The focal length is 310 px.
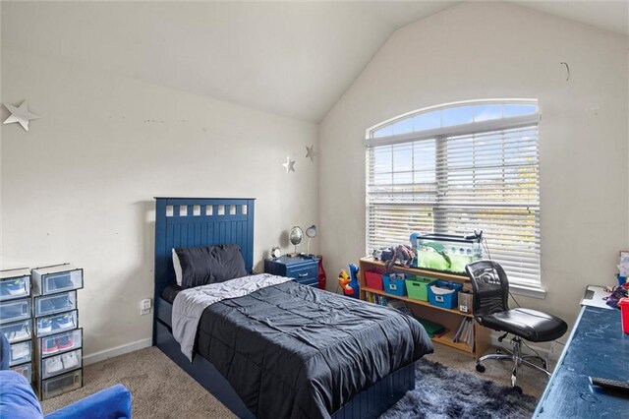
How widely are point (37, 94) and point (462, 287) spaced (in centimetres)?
395

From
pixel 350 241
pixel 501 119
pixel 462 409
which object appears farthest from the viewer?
pixel 350 241

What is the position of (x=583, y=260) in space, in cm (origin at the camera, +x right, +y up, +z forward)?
(218, -41, 252)

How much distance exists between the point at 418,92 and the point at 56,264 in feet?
12.4

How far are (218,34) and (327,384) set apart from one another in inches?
115

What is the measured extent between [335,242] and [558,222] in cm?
248

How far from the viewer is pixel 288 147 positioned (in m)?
4.21

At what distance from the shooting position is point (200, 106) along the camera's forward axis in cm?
335

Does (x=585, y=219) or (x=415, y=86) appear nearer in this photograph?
(x=585, y=219)

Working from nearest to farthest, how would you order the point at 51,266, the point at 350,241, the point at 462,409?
1. the point at 462,409
2. the point at 51,266
3. the point at 350,241

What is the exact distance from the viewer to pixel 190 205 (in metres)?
3.21

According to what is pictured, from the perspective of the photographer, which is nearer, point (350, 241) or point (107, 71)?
point (107, 71)

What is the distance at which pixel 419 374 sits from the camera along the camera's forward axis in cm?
250

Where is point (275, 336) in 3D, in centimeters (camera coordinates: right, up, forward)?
(-23, -76, 186)

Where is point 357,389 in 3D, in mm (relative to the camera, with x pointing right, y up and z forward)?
(231, -969, 1682)

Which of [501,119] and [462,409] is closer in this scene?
[462,409]

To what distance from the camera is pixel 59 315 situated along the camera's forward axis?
2330 mm

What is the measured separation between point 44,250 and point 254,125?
2381 mm

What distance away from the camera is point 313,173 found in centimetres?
450

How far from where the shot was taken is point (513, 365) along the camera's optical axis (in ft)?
8.45

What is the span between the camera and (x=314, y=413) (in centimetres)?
145

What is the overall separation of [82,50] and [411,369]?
355 centimetres

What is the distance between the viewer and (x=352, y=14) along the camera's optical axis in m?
3.18
